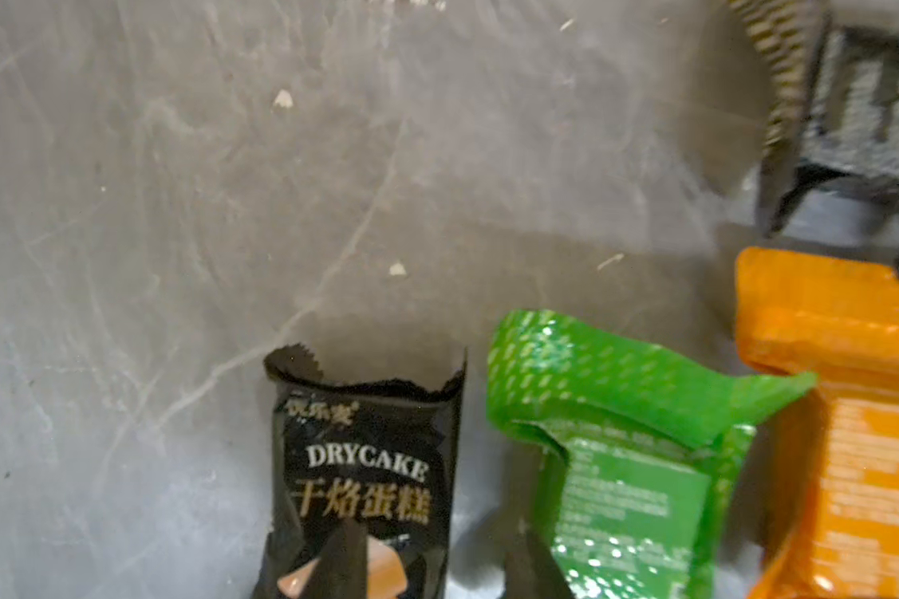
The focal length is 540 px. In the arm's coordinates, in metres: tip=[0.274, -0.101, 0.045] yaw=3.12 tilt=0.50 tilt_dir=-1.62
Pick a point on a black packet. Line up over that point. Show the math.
Black packet: pixel (372, 482)
Where the gripper would land: (425, 497)
Offset right in the picture ≈ -0.013 m
Offset up in the picture ≈ 0.004 m
Picture right, in the arm's axes = (cos(yaw), sin(yaw)) = (cos(3.12), sin(3.12)) = (-1.000, 0.022)
Picture up, in the arm's axes = (-sin(yaw), cos(yaw)) = (-0.022, -1.000)
Move = offset right × picture right + offset up × picture up = -0.013 × (-1.000, 0.022) + 0.004 × (-0.022, -1.000) = (0.013, -0.004) m
New position = tip + move = (0.274, -0.101) + (0.013, -0.004) = (0.287, -0.105) m
Length of the move = √(0.013² + (-0.004)²) = 0.014 m
Lined up before moving (within 0.02 m)? 0.014 < 0.02, so yes
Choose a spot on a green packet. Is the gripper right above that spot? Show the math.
Green packet: pixel (621, 482)
Where the gripper would land: (425, 497)
Offset right in the picture ≈ 0.043 m
Offset up in the picture ≈ 0.004 m
Picture right, in the arm's axes = (cos(yaw), sin(yaw)) = (cos(3.12), sin(3.12)) = (-1.000, 0.022)
Picture up, in the arm's axes = (-sin(yaw), cos(yaw)) = (-0.022, -1.000)
Move = offset right × picture right + offset up × picture up = 0.043 × (-1.000, 0.022) + 0.004 × (-0.022, -1.000) = (-0.043, -0.003) m
New position = tip + move = (0.274, -0.101) + (-0.043, -0.003) = (0.231, -0.104) m
Length of the move = √((-0.043)² + (-0.003)²) = 0.043 m
Lined up (within 0.02 m)? 0.043 ≥ 0.02, so no
